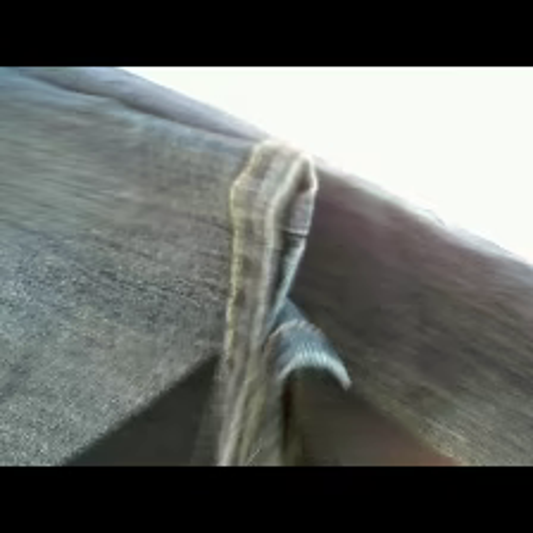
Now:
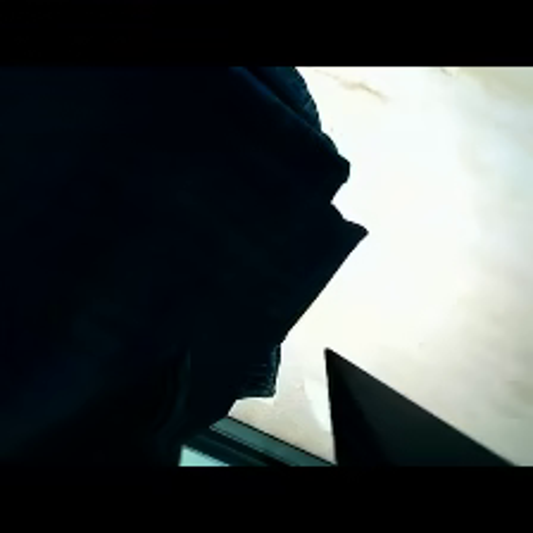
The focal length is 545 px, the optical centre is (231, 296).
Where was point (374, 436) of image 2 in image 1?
on the gripper
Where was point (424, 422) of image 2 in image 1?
on the gripper
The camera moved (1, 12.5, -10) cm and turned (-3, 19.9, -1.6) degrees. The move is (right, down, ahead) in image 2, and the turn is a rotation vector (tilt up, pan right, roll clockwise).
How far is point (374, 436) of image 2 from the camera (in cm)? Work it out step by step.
Match in image 1: it moves with the camera, so can't triangulate
Depth by eye ≈ 11.9 cm
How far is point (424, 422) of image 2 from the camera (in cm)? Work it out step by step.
Match in image 1: it moves with the camera, so can't triangulate
Depth by eye ≈ 11.9 cm
